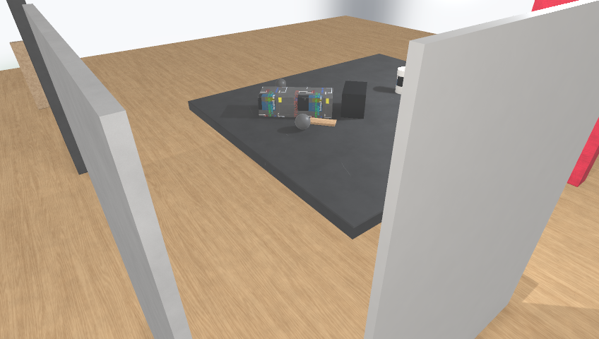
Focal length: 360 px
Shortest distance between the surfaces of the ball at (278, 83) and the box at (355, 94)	21.0 cm
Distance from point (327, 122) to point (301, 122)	8.2 cm
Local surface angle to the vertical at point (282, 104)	0 deg
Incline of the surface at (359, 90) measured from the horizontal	1 deg
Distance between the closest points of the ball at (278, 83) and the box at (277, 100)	11.8 cm
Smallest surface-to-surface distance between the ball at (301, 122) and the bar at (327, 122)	1.5 cm
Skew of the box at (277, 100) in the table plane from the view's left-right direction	5 deg
